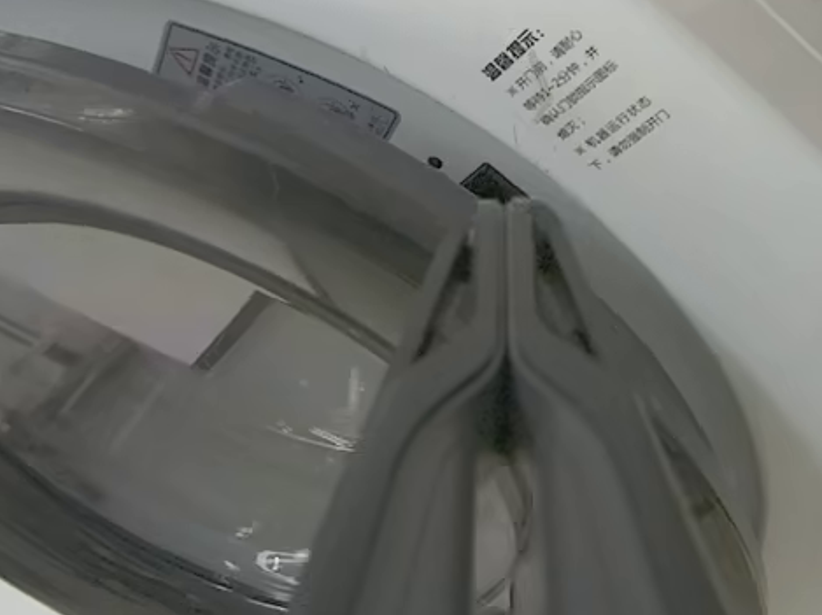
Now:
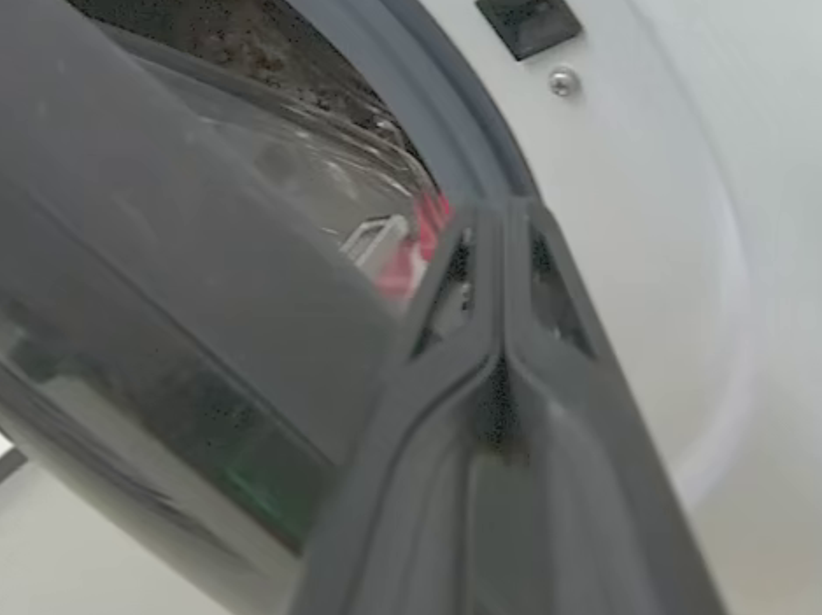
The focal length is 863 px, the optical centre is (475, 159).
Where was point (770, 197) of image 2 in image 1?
[705, 298]
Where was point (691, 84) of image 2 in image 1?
[617, 231]
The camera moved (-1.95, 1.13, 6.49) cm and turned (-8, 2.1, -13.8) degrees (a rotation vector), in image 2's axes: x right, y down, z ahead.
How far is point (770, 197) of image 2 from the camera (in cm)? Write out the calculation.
In image 1: (705, 298)
Lens distortion: small
With the camera's turn undone = (705, 298) rotated by (8, -2.1, 13.8) degrees = (644, 222)
Disparity in x = 644 - 770 = -126 px
Pixels from centre = 644 - 475 = 169 px
Depth = (focal length * move right - pixels from centre * move ahead) / disparity = (863 * (-1.95) - 169 * 6.49) / (-126) = (-1682.85 - 1096.81) / (-126) = -2779.66 / (-126) = 22.1 cm
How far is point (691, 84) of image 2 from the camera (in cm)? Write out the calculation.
In image 1: (617, 231)
Lens distortion: small
With the camera's turn undone = (617, 231) rotated by (8, -2.1, 13.8) degrees = (578, 139)
Disparity in x = 578 - 691 = -113 px
Pixels from centre = 578 - 475 = 103 px
Depth = (focal length * move right - pixels from centre * move ahead) / disparity = (863 * (-1.95) - 103 * 6.49) / (-113) = (-1682.85 - 668.47) / (-113) = -2351.32 / (-113) = 20.8 cm
